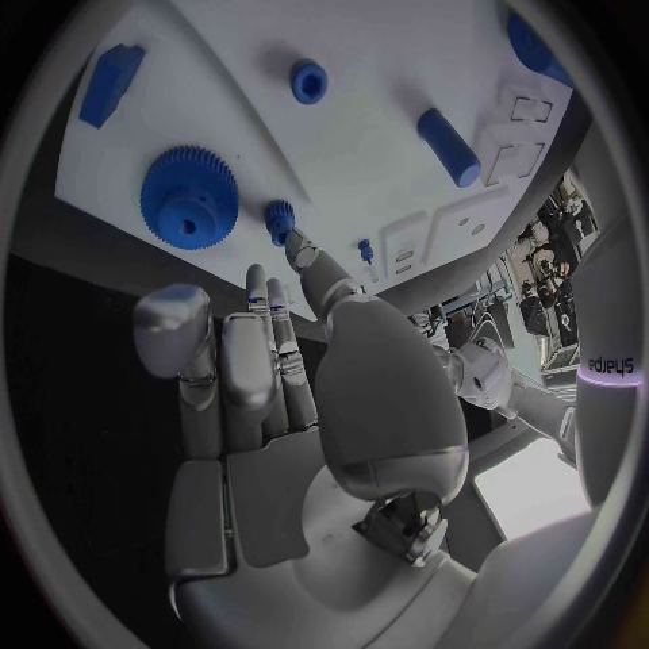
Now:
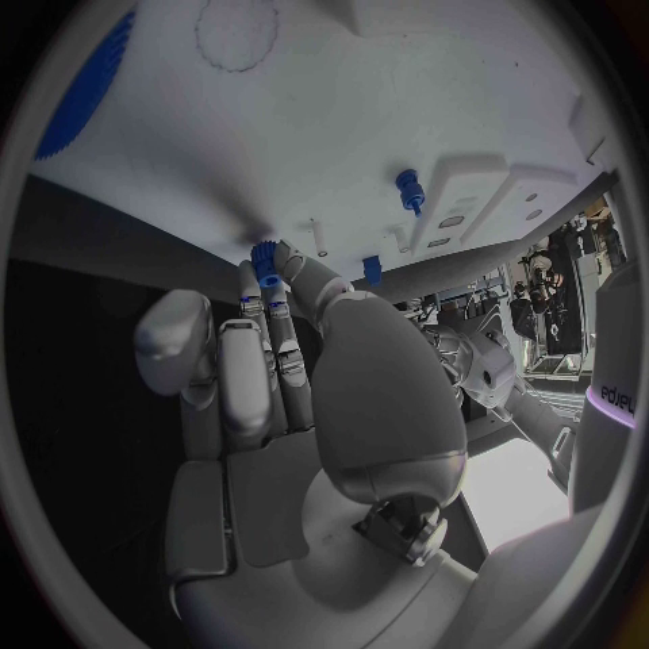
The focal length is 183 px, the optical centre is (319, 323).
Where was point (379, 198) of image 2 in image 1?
[350, 256]
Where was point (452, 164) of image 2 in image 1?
[388, 229]
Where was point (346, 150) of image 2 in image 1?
[325, 241]
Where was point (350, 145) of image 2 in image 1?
[327, 239]
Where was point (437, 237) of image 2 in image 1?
[400, 267]
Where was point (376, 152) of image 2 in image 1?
[341, 238]
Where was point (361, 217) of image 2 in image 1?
[343, 267]
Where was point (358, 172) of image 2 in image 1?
[334, 248]
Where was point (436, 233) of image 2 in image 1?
[397, 265]
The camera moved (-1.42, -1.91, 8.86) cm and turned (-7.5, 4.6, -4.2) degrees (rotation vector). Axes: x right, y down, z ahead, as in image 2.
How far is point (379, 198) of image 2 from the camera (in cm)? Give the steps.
Match in image 1: (350, 256)
Lens distortion: too large to triangulate
Depth ≈ 10.6 cm
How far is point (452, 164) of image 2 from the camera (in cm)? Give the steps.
Match in image 1: (388, 229)
Lens distortion: too large to triangulate
Depth ≈ 7.4 cm
